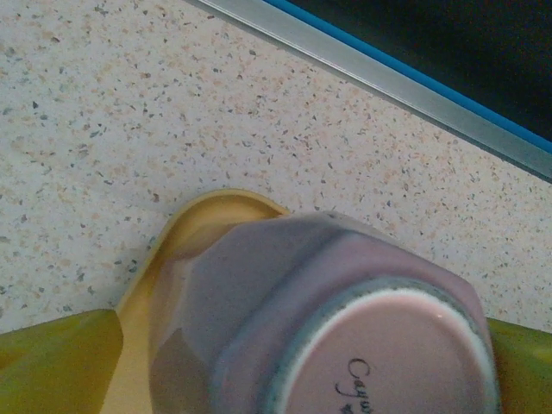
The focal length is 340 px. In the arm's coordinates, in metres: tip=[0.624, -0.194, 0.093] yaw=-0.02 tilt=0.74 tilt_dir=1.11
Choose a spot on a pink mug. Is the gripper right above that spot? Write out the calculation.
Pink mug: at (259, 293)
Spot straight below the gripper: (280, 329)
Offset right in the image ≈ -0.016 m
Offset up in the image ≈ 0.012 m
Image right, in the arm's axes = (cos(yaw), sin(yaw)) = (cos(-0.02), sin(-0.02)) = (1.000, -0.020)
Image up, in the arm's axes = (-sin(yaw), cos(yaw)) = (0.020, 1.000)
Move = offset right · image right + offset up · image up = -0.016 · (1.000, -0.020) + 0.012 · (0.020, 1.000) = (-0.016, 0.012) m
Goal = tip + move = (0.624, -0.194) + (-0.016, 0.012) = (0.608, -0.182) m
Distance to move = √((-0.016)² + 0.012²) = 0.02000 m
Lined up (within 0.02 m)? 0.02000 ≥ 0.02, so no
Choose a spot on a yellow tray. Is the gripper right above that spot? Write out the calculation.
Yellow tray: at (147, 285)
Spot straight below the gripper: (280, 329)
Offset right in the image ≈ -0.036 m
Offset up in the image ≈ 0.009 m
Image right, in the arm's axes = (cos(yaw), sin(yaw)) = (cos(-0.02), sin(-0.02)) = (1.000, -0.020)
Image up, in the arm's axes = (-sin(yaw), cos(yaw)) = (0.020, 1.000)
Move = offset right · image right + offset up · image up = -0.036 · (1.000, -0.020) + 0.009 · (0.020, 1.000) = (-0.036, 0.010) m
Goal = tip + move = (0.624, -0.194) + (-0.036, 0.010) = (0.588, -0.184) m
Distance to move = √((-0.036)² + 0.010²) = 0.037 m
Lined up (within 0.02 m)? 0.037 ≥ 0.02, so no
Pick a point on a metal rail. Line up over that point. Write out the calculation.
Metal rail: at (345, 60)
Spot straight below the gripper: (280, 329)
Offset right in the image ≈ 0.071 m
Offset up in the image ≈ 0.145 m
Image right, in the arm's axes = (cos(yaw), sin(yaw)) = (cos(-0.02), sin(-0.02)) = (1.000, -0.020)
Image up, in the arm's axes = (-sin(yaw), cos(yaw)) = (0.020, 1.000)
Move = offset right · image right + offset up · image up = 0.071 · (1.000, -0.020) + 0.145 · (0.020, 1.000) = (0.074, 0.144) m
Goal = tip + move = (0.624, -0.194) + (0.074, 0.144) = (0.698, -0.050) m
Distance to move = √(0.074² + 0.144²) = 0.162 m
Lined up to begin with (within 0.02 m)? 0.162 ≥ 0.02, so no
